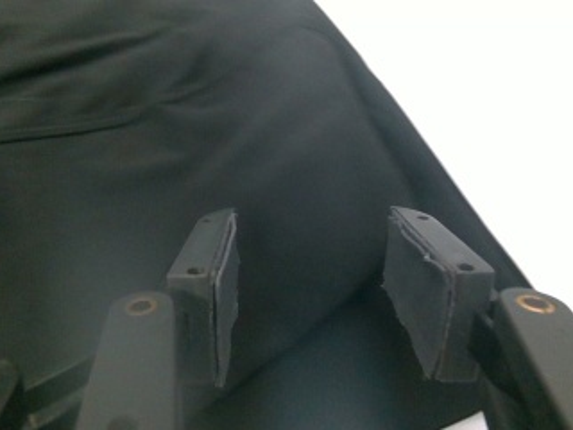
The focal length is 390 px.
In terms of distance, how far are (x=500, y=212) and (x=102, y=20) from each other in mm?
217

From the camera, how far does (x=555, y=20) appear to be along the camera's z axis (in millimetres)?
192

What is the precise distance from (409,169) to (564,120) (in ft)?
0.223

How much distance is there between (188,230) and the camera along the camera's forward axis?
0.151 meters

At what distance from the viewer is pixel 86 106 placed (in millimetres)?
182

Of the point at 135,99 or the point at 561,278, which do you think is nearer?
the point at 561,278

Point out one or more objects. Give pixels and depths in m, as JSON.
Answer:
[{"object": "black cloth", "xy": [95, 151], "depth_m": 0.169}]

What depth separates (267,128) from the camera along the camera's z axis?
0.173 metres

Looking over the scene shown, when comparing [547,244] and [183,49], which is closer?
[547,244]

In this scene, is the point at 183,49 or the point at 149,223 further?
the point at 183,49

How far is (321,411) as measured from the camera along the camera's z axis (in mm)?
108

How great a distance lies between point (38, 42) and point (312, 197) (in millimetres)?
171

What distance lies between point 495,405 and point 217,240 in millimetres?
60

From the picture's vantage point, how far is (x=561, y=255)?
0.441 ft

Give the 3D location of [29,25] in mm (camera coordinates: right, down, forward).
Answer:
(-140, -103, 207)

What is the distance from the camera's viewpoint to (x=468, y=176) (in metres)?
0.151

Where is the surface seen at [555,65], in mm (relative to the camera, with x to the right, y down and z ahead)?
(121, -68, 177)

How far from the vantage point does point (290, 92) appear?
0.599 feet
